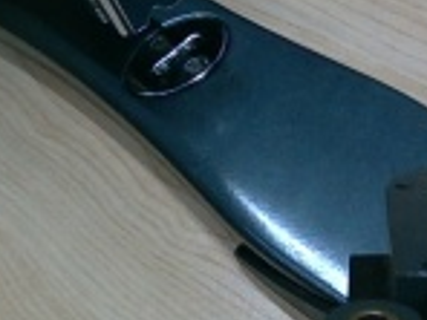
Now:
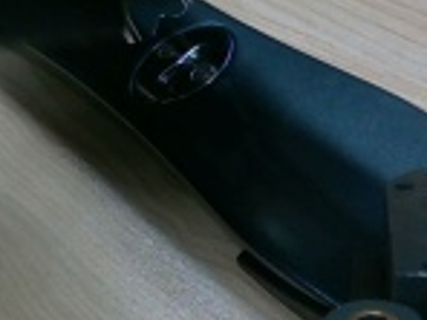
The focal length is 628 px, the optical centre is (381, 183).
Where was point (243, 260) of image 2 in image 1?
[241, 254]
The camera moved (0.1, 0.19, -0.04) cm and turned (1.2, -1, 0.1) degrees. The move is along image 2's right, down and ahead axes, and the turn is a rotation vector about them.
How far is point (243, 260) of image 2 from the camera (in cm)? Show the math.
Match in image 1: (241, 254)
Lens distortion: small
Corrected for the turn = (241, 254) rotated by (-1.2, 1, -0.1) degrees = (252, 267)
Shift in x = 252 - 243 = 9 px, too small to triangulate
Depth by eye ≈ 13.4 cm
